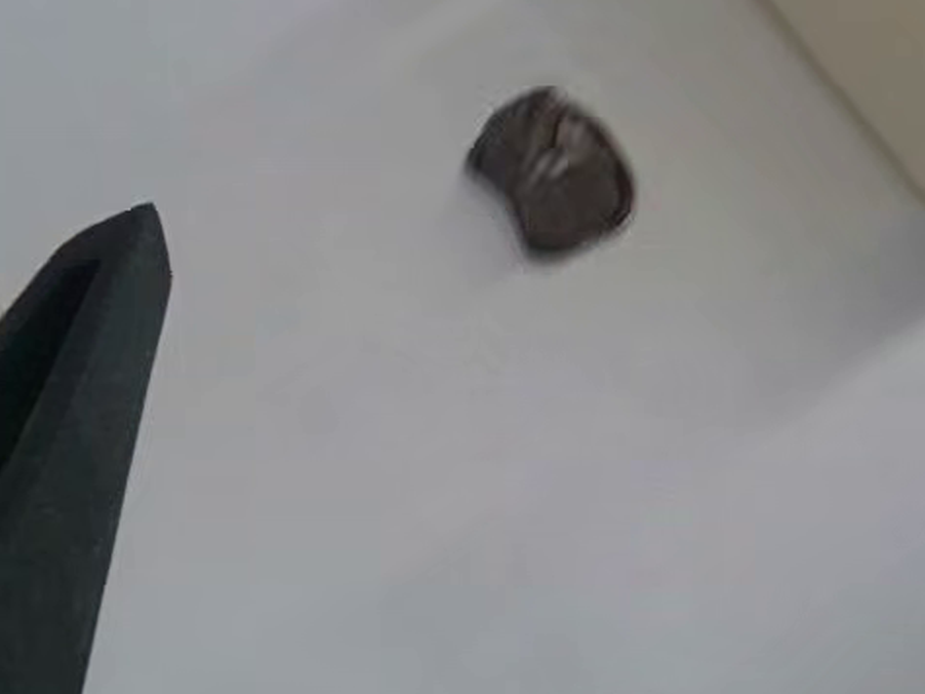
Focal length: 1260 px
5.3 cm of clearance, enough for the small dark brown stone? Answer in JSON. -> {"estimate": true}
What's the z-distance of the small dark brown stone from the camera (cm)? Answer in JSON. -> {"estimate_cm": 26}
